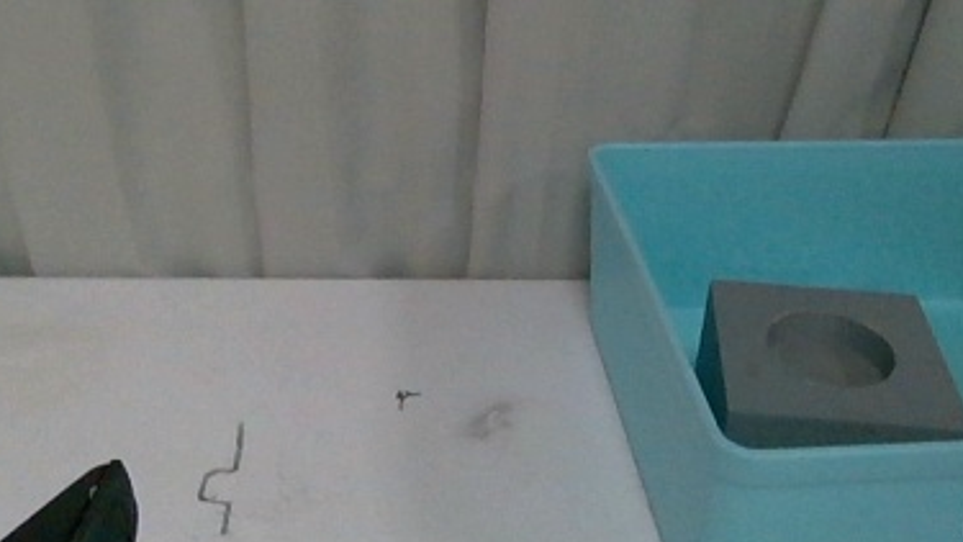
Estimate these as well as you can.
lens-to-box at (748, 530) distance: 14.0 inches.
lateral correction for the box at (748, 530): Right.
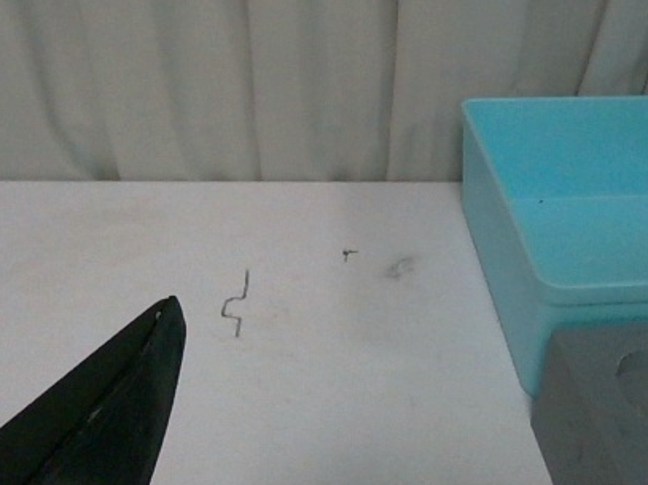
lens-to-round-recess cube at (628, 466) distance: 10.7 inches.
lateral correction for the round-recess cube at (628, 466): Right.
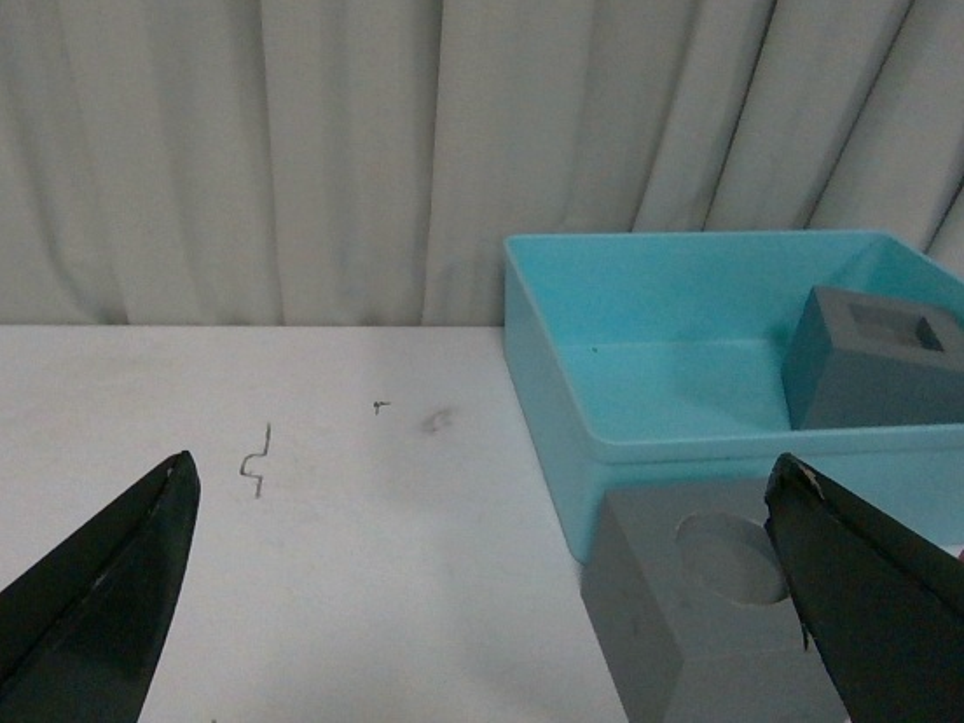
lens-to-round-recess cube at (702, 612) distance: 11.1 inches.
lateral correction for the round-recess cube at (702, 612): Right.
